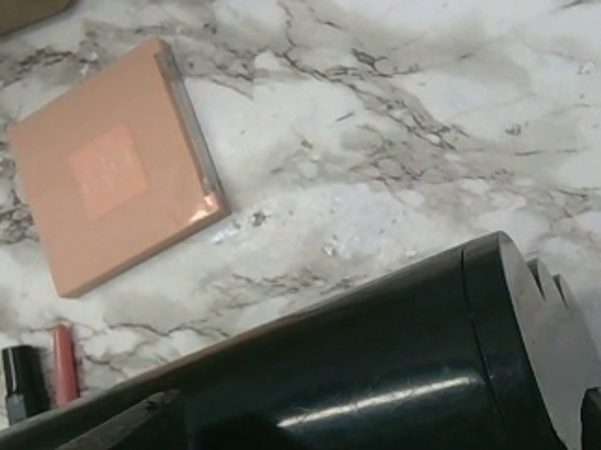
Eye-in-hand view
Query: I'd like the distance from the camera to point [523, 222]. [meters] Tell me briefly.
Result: The estimated depth of point [523, 222] from the camera is 0.313 meters.
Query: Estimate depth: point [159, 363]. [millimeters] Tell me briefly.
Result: The camera sees point [159, 363] at a depth of 385 millimeters.
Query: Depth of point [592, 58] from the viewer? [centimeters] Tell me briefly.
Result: Point [592, 58] appears at a camera distance of 31.1 centimeters.
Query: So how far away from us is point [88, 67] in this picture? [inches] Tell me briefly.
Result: Relative to the camera, point [88, 67] sits at a depth of 17.0 inches.
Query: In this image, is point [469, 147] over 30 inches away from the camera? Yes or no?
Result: No
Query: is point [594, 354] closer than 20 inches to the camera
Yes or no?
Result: Yes
